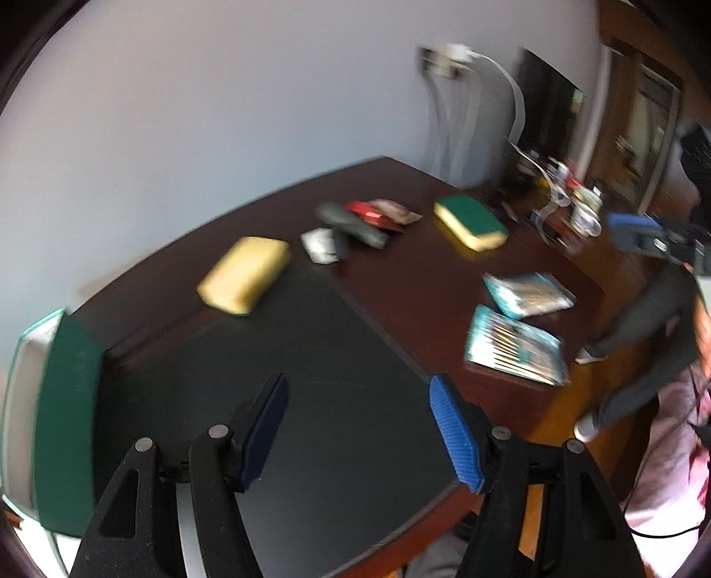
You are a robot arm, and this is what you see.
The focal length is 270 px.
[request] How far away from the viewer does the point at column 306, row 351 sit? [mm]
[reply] Around 281 millimetres.
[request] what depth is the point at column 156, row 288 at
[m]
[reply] Looks like 0.353 metres.
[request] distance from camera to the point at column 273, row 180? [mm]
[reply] Depth: 501 millimetres.
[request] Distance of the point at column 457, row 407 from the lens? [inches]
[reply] Approximately 3.4 inches.
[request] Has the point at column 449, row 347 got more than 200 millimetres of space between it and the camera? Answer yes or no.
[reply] yes
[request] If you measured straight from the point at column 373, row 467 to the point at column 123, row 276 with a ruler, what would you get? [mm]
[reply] I'd say 530 millimetres.
